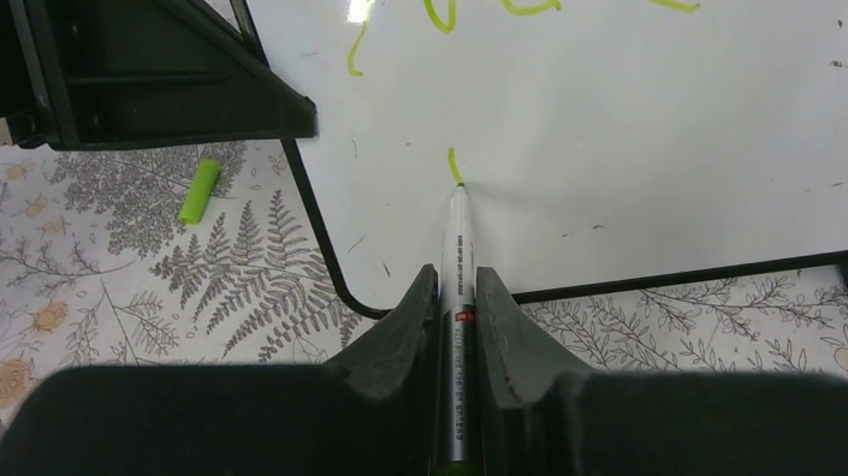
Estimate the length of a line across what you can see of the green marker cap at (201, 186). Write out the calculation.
Real size: about 4.4 cm
Opposite edges: (186, 224), (212, 160)
Apparent size = sqrt((212 - 186)^2 + (224 - 160)^2) = 69 px
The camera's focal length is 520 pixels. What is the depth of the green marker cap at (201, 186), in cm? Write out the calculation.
Distance = focal length * real size / apparent size = 520 * 4.4 / 69 = 33.2 cm
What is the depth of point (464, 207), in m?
0.193
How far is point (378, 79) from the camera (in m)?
0.197
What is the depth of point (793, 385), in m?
0.034
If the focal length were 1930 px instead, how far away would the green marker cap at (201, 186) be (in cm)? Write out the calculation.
Distance = focal length * real size / apparent size = 1930 * 4.4 / 69 = 123.1 cm
